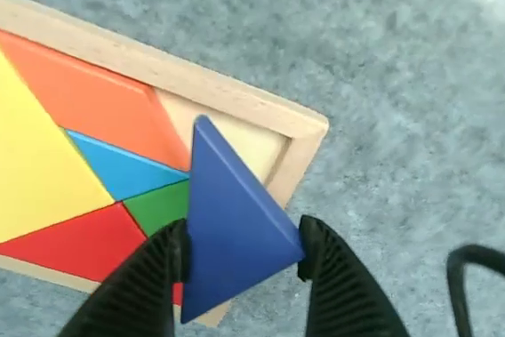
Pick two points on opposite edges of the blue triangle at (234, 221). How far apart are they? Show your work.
Real size ~ 3.2 cm
Endpoints: (188, 218), (294, 225)
Apparent size = sqrt((294 - 188)**2 + (225 - 218)**2) = 106 px
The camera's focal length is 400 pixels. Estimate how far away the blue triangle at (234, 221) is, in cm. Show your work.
Distance from the camera = focal length * real size / apparent size = 400 * 3.2 / 106 = 12.1 cm
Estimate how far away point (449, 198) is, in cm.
16.4
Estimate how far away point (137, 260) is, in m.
0.101
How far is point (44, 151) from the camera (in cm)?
14.6
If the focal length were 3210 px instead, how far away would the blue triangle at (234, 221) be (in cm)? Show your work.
Distance from the camera = focal length * real size / apparent size = 3210 * 3.2 / 106 = 96.9 cm
